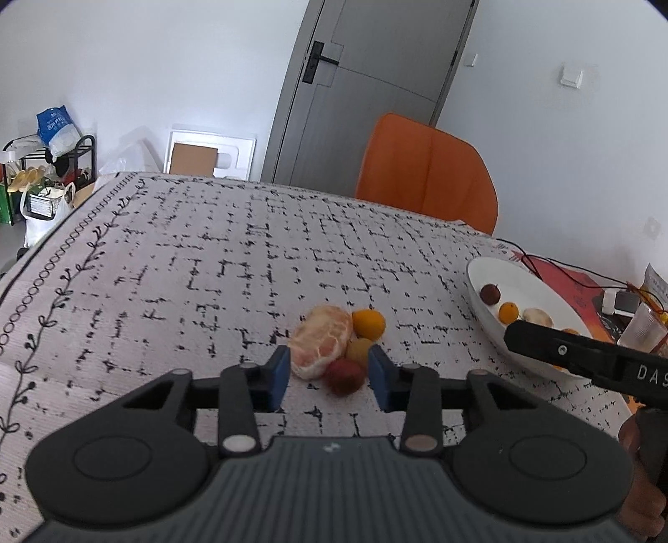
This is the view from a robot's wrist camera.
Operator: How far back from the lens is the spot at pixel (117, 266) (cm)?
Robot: 21.8 centimetres.
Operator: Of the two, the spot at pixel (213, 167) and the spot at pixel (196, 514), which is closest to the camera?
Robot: The spot at pixel (196, 514).
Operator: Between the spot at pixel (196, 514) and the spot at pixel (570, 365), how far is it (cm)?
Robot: 16.2 centimetres.
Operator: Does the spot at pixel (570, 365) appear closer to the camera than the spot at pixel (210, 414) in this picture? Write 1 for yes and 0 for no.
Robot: 1
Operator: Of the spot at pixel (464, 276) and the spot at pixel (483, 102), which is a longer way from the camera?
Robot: The spot at pixel (483, 102).
